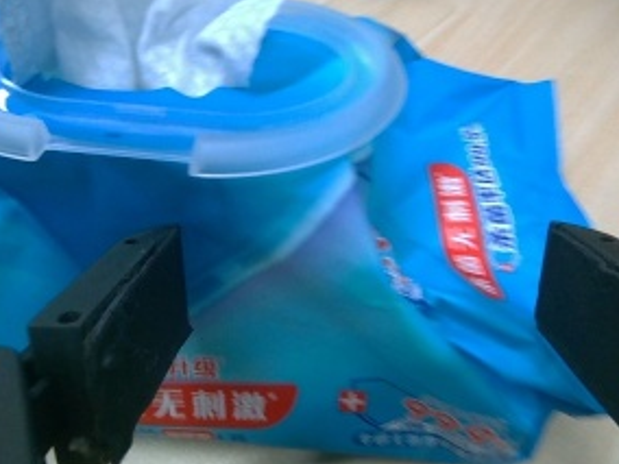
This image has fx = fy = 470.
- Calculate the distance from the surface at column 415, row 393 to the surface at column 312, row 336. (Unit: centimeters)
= 2.7
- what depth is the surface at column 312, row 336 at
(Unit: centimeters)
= 11.0
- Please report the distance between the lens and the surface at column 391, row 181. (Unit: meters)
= 0.112
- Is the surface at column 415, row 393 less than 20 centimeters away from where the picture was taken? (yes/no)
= yes
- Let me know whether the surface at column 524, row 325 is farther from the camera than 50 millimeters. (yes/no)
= yes
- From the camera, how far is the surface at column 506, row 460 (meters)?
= 0.119
